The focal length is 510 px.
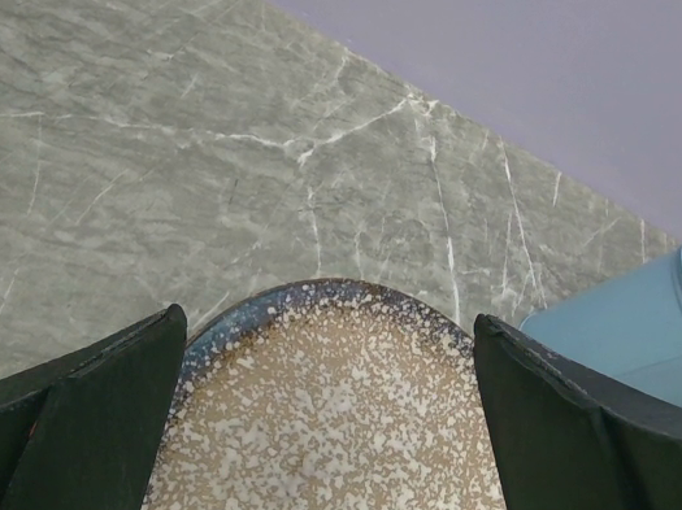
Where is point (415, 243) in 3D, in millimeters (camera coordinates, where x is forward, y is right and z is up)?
(406, 59, 9)

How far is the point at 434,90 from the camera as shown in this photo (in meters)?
0.512

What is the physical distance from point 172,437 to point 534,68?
1.476ft

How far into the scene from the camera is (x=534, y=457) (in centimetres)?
10.0

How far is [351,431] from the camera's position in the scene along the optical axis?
0.295 metres

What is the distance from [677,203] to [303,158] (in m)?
0.495

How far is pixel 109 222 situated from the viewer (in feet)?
0.948

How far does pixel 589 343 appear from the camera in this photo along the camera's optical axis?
14.02 inches

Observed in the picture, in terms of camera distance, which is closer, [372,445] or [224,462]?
[224,462]

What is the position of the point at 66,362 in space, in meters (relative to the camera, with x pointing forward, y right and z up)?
(0.101, -0.055, -0.022)

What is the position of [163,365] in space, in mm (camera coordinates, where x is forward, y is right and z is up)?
(133, -47, -29)

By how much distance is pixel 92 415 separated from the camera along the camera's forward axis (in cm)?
9.7

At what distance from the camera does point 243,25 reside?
16.52 inches

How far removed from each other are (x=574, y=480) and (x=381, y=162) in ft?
1.201

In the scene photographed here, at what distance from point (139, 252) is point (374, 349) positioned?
15.5 cm

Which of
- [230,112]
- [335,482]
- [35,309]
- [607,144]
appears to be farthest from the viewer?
[607,144]

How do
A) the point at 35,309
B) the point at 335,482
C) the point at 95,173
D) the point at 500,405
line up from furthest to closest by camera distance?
the point at 95,173 > the point at 335,482 > the point at 35,309 > the point at 500,405

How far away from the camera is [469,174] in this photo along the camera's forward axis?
48.5 centimetres

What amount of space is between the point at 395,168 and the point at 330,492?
265mm

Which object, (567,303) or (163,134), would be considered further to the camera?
(567,303)

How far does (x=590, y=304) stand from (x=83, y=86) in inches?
14.98

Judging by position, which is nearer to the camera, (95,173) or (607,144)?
(95,173)

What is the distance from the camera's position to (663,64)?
46.8cm
